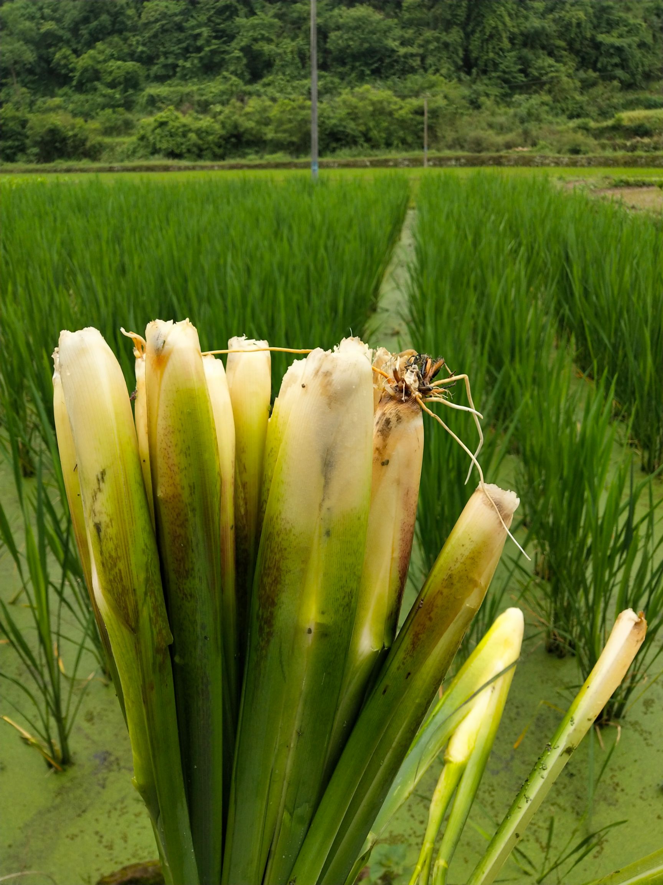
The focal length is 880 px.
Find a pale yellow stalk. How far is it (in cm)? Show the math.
Location: (248, 458)
Endpoints: (242, 660), (250, 339)
Size in pixels = sqrt((250 - 242)**2 + (660 - 339)**2) = 321 px
Real size ~ 16.8 cm
Depth = focal length * real size / size in pixels = 880 * 16.8 / 321 = 46.1 cm
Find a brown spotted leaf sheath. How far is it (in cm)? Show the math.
Location: (382, 553)
Endpoints: (325, 779), (410, 397)
Size in pixels = sqrt((410 - 325)**2 + (779 - 397)**2) = 391 px
Real size ~ 20.2 cm
Depth = focal length * real size / size in pixels = 880 * 20.2 / 391 = 45.5 cm
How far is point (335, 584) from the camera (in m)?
0.43
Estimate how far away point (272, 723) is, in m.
0.45
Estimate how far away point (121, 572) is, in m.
0.43
